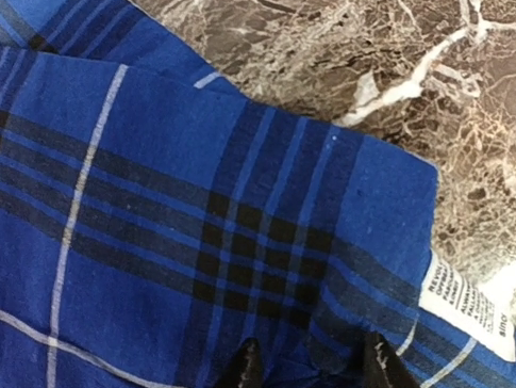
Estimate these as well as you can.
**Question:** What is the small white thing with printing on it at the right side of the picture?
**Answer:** A fabric label

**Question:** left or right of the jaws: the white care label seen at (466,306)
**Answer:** Right.

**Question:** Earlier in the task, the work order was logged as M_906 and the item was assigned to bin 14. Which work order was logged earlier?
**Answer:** M_906

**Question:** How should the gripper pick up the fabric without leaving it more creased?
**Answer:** Pinch it gently near an edge and lift slowly so that it hangs freely.

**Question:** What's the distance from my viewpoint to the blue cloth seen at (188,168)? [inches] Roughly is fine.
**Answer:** 4 inches.

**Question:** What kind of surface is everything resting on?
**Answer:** It is lying on a brown, marble-patterned surface with pale veins.

